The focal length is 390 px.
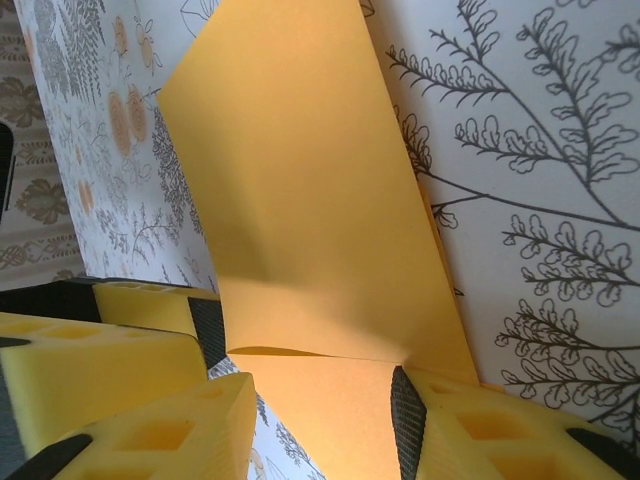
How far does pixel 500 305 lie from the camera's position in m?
0.073

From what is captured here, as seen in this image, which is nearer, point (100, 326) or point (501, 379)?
point (501, 379)

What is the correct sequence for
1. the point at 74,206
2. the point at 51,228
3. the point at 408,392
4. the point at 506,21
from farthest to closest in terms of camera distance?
the point at 51,228
the point at 74,206
the point at 408,392
the point at 506,21

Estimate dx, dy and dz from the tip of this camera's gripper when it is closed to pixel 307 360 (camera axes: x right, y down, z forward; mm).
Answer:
(-6, 2, 28)

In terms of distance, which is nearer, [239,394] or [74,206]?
[239,394]

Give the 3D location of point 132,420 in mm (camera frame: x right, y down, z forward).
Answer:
(-33, 32, 67)

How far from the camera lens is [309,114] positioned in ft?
0.310

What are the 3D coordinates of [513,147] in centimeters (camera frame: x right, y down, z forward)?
(3.2, -1.5, 6.4)

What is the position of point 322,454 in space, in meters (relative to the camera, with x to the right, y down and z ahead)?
(0.000, 0.069, 0.125)

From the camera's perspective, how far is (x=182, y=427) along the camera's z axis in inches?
2.74

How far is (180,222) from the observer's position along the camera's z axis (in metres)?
0.197

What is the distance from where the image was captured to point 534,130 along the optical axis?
6.1 cm

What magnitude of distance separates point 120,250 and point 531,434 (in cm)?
33.6

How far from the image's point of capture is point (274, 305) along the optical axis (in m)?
0.127

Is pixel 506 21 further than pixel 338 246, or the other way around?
pixel 338 246

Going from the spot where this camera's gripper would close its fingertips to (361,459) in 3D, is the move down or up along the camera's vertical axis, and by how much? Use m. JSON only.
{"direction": "down", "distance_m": 0.028}

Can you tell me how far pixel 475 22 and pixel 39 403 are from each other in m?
0.107

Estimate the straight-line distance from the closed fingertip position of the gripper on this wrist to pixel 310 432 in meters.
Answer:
0.044

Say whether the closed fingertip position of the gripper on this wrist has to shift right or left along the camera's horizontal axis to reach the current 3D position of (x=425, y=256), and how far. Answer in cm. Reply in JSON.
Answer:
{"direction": "right", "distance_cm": 2.0}

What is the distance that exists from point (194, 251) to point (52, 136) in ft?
1.416

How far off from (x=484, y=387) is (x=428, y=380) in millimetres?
11

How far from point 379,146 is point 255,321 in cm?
8.2

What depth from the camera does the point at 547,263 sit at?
64 mm

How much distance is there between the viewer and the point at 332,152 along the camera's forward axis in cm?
9.2

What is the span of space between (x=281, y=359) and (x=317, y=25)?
101 millimetres

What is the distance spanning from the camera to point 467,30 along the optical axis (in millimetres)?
65

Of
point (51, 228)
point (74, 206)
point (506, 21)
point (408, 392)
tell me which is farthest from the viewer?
point (51, 228)
